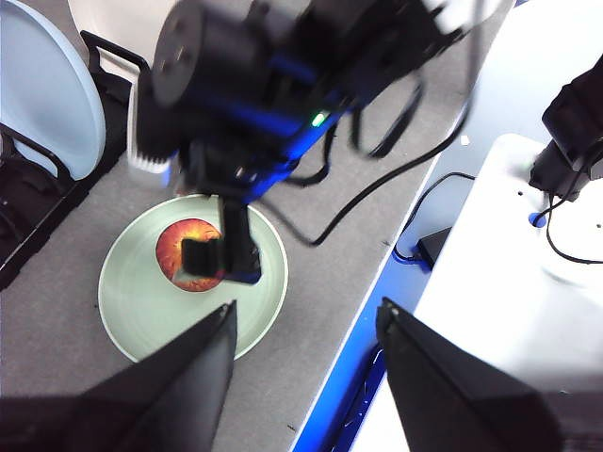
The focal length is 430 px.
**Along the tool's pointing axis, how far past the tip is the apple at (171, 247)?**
The fingertips would come level with the apple at (171, 247) after a forward move of 28.9 cm.

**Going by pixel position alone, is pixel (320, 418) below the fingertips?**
Yes.

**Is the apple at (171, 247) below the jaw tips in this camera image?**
No.

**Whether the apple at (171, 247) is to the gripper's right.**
no

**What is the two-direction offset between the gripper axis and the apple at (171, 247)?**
In the end effector's frame, pointing the fingers straight at the apple at (171, 247) calls for a shift of 13.9 cm to the left and 9.8 cm down.

